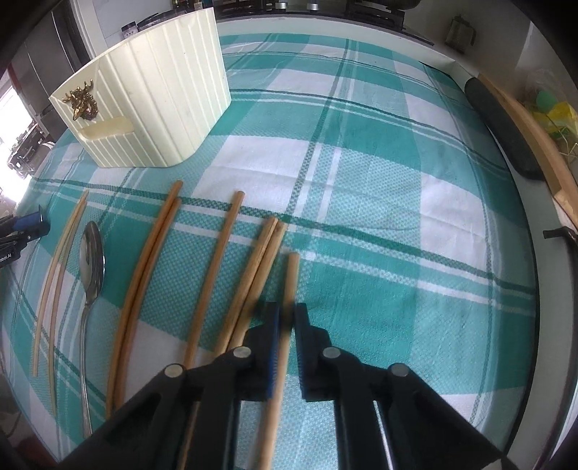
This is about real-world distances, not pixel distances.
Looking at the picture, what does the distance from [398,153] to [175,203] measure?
7.82 inches

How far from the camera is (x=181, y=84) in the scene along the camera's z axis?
121 millimetres

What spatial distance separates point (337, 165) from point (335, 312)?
0.114 metres

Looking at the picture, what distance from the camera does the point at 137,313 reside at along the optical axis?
4.92 inches

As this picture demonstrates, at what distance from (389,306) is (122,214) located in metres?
0.224

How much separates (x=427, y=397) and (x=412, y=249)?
0.111 metres

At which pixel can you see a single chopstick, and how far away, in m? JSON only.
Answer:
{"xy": [215, 260], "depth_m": 0.137}

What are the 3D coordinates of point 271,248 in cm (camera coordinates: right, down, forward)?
(-0.9, -0.1, 14.0)

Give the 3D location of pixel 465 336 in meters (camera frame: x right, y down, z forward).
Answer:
(0.130, 0.062, 0.111)

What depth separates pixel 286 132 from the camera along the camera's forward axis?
0.604ft

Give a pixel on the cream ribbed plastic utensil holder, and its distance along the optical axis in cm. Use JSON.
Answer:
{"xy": [163, 98], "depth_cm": 11.5}

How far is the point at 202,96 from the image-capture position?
0.503 feet

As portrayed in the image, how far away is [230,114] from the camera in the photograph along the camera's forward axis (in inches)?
7.90

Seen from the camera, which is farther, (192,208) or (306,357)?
(192,208)

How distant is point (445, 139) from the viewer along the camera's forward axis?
0.186 m

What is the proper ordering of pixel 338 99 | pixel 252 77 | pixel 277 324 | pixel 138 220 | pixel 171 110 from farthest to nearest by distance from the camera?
1. pixel 252 77
2. pixel 338 99
3. pixel 138 220
4. pixel 171 110
5. pixel 277 324

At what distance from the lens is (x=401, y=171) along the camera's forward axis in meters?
0.165

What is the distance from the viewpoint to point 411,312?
12.2 cm

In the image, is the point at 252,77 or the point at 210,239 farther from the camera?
the point at 252,77
